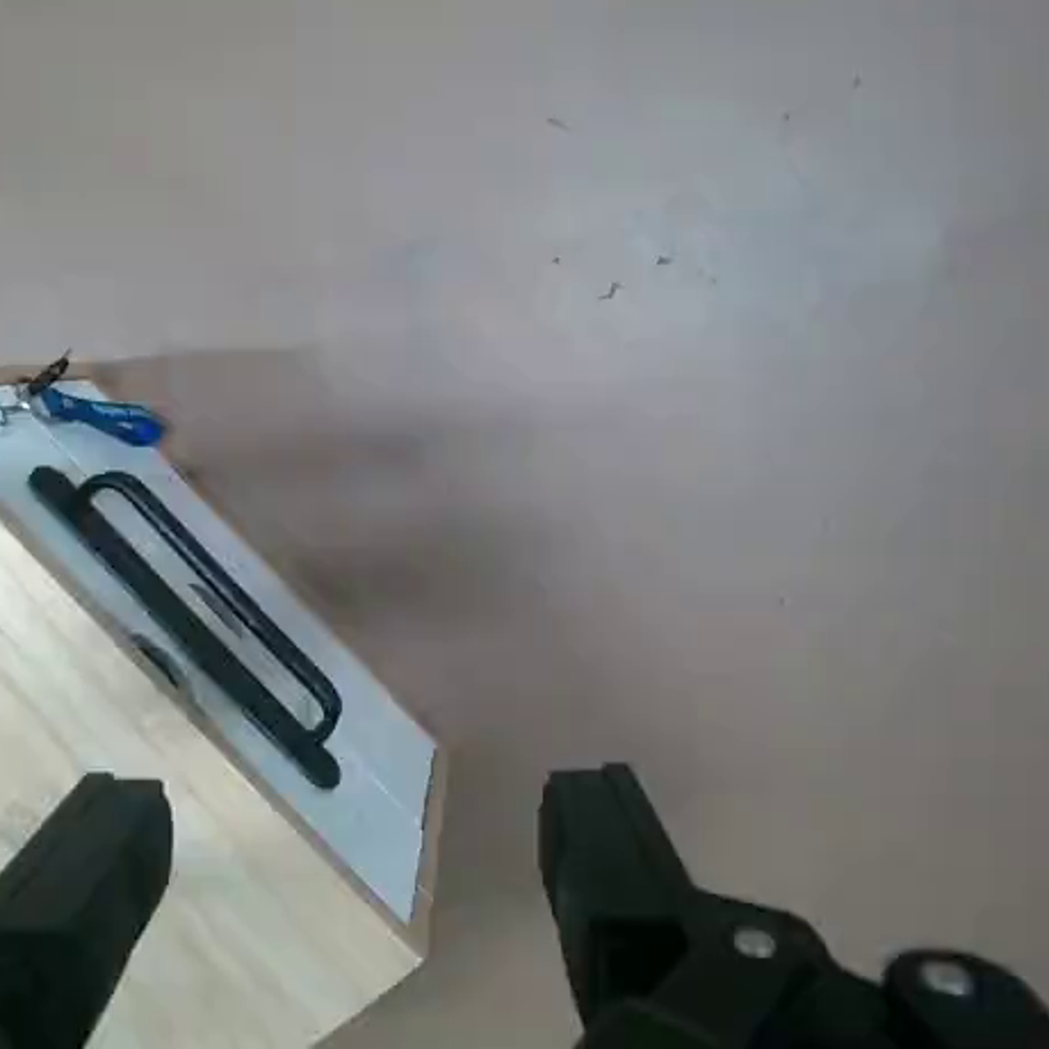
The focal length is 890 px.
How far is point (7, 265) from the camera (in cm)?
55.0
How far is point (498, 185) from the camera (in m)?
0.52
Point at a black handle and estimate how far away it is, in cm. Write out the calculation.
Position in the image: (69, 500)
Edges: (174, 637), (234, 581)
Apparent size = √((234 - 174)² + (637 - 581)²) = 82 px
Real size ≈ 3.8 cm
Depth = focal length × real size / apparent size = 890 × 3.8 / 82 = 41.2 cm
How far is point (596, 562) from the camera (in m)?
0.55
